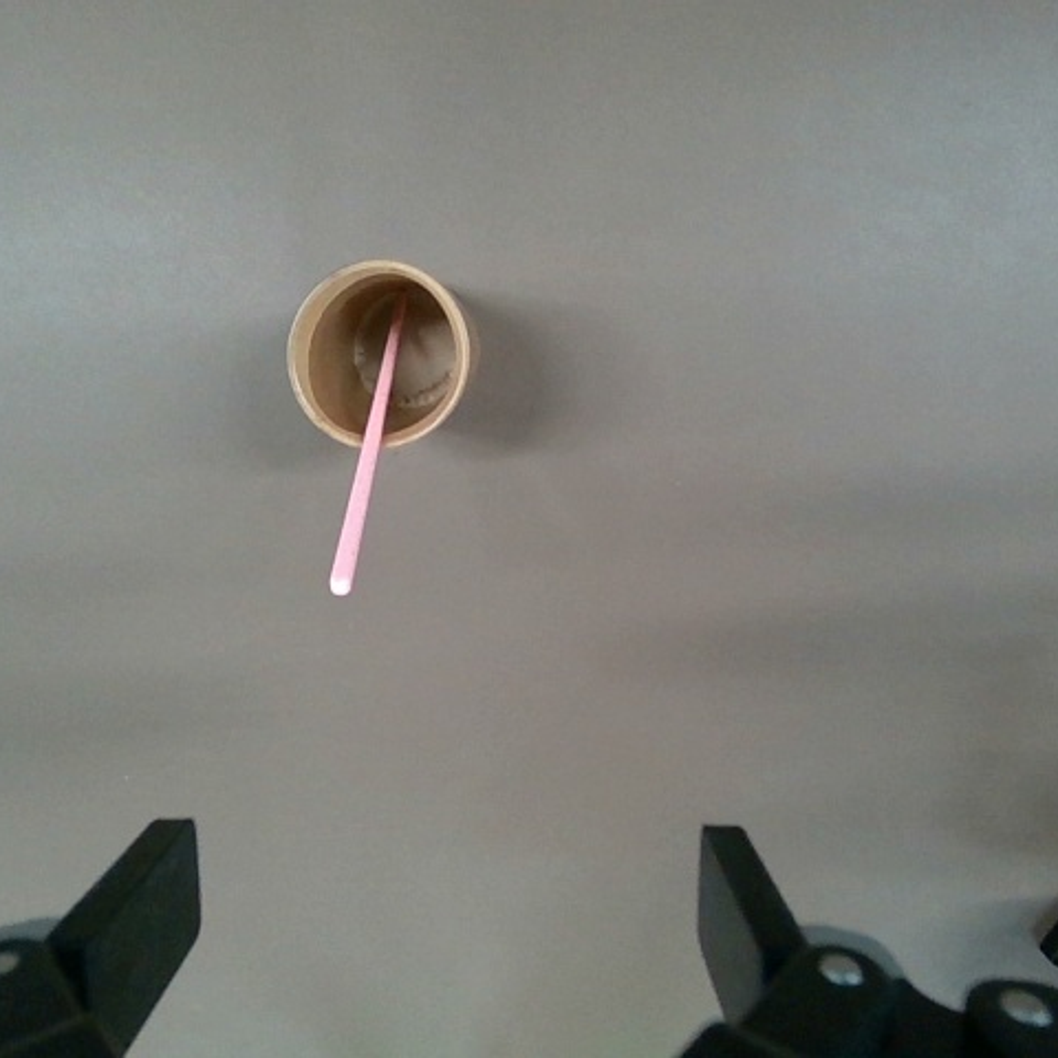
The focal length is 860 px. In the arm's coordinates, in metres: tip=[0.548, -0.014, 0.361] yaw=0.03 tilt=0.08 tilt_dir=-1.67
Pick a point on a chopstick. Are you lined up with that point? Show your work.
Chopstick: at (364, 474)
Where the gripper would land: (495, 512)
Gap right in the image: about -0.051 m
Gap up in the image: about 0.045 m
Image right, in the arm's axes = (cos(yaw), sin(yaw)) = (cos(0.03), sin(0.03)) = (1.000, 0.030)
Image up, in the arm's axes = (-sin(yaw), cos(yaw)) = (-0.030, 1.000)
Move = gap right * image right + gap up * image up = -0.051 * (1.000, 0.030) + 0.045 * (-0.030, 1.000) = (-0.052, 0.043) m
New position = tip + move = (0.548, -0.014) + (-0.052, 0.043) = (0.496, 0.029) m
Distance to move = sqrt((-0.052)^2 + 0.043^2) = 0.067 m
Lined up (within 0.02 m)? 0.067 >= 0.02, so no
